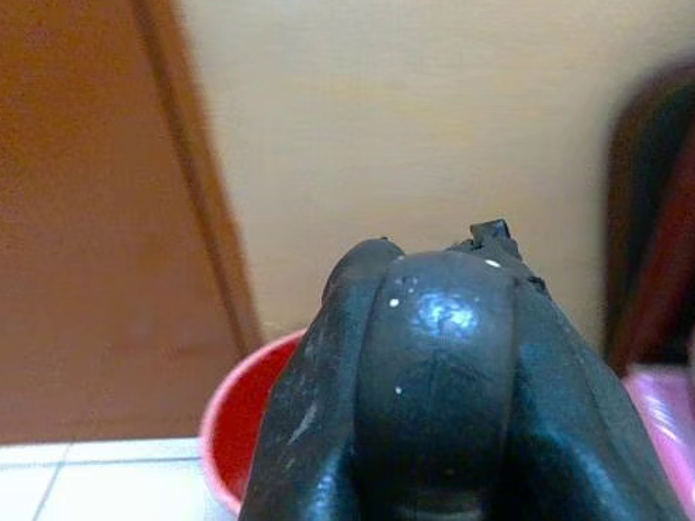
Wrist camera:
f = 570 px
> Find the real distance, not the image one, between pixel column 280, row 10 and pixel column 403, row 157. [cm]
approx. 19.3cm
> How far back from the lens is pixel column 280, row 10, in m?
approx. 0.521m
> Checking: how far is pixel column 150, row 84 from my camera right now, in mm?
approx. 575mm
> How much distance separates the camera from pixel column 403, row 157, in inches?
approx. 24.0in
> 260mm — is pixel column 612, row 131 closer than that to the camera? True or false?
false
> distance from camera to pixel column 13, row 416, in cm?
approx. 89.9cm
